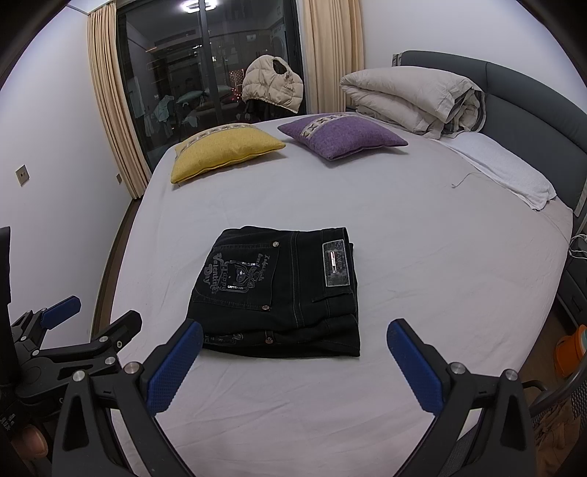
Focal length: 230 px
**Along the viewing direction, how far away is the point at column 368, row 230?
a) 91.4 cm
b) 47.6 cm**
b

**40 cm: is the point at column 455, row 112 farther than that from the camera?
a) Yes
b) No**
a

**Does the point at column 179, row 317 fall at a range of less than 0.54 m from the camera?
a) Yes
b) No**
a

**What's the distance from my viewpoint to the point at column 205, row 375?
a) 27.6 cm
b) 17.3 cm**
a

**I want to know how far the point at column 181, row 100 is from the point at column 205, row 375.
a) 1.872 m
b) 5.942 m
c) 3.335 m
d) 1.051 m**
c

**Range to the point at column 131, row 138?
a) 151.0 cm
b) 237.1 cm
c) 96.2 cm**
a

